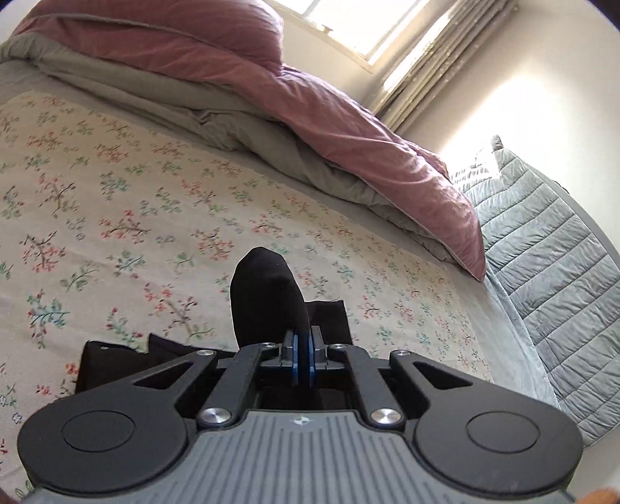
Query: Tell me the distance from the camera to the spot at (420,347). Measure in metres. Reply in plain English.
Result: The camera is 0.485 m from the spot at (420,347).
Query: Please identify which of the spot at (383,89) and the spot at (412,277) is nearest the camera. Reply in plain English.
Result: The spot at (412,277) is in front.
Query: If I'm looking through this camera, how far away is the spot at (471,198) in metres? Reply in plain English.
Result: It's roughly 1.409 m from the lens.
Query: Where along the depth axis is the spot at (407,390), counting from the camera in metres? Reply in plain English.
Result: The camera is 0.077 m from the spot at (407,390).
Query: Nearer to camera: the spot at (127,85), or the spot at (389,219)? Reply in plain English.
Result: The nearer one is the spot at (127,85).
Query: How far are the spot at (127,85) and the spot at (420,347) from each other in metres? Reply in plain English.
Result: 0.763 m
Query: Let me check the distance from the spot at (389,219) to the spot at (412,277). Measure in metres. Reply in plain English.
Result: About 0.210 m.
